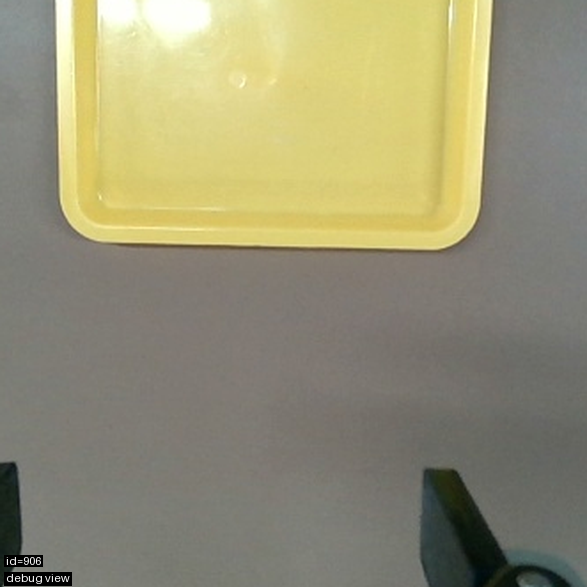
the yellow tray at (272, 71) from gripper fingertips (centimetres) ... 43.9
